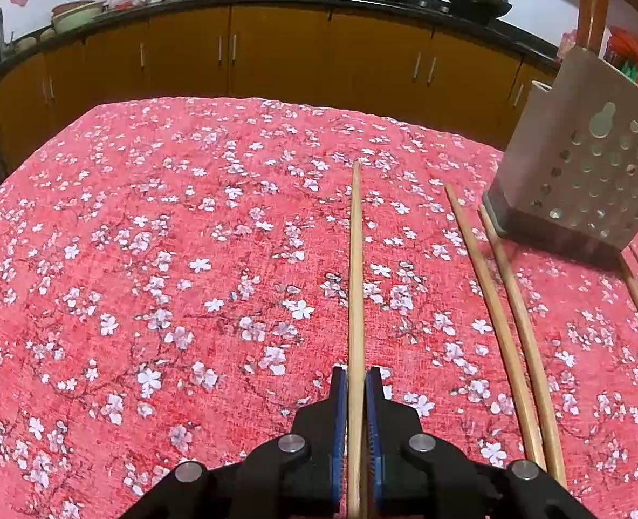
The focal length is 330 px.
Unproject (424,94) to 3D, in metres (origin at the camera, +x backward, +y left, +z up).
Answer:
(-1.158, -0.396, 0.663)

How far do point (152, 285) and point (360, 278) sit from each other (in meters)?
0.104

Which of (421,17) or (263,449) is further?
(421,17)

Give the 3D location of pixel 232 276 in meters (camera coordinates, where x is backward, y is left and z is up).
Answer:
(-0.159, 0.042, -0.008)

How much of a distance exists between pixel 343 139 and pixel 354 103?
42.93 inches

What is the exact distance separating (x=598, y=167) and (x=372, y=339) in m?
0.183

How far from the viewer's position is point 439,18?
93.1cm

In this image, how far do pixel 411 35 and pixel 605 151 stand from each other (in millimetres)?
1157

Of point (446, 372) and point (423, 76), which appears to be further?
point (423, 76)

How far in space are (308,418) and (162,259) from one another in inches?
4.76

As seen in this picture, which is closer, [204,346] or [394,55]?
[204,346]

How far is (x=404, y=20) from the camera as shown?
3.148ft

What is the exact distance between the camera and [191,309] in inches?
5.65

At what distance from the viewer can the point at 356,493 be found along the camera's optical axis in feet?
0.289

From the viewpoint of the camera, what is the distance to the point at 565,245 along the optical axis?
7.87 inches

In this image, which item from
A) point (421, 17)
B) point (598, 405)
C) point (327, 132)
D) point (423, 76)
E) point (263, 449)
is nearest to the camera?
point (263, 449)

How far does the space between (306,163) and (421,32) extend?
3.730ft

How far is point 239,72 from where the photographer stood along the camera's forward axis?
1.160 metres

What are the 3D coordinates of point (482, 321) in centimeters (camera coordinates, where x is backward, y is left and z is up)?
(-15.3, -8.3, -3.1)

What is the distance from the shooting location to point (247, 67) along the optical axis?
1144 millimetres

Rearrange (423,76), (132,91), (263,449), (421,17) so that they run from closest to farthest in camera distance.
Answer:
(263,449) → (421,17) → (423,76) → (132,91)

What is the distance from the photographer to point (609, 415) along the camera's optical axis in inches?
4.44

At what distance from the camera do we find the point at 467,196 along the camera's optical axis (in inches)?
9.36
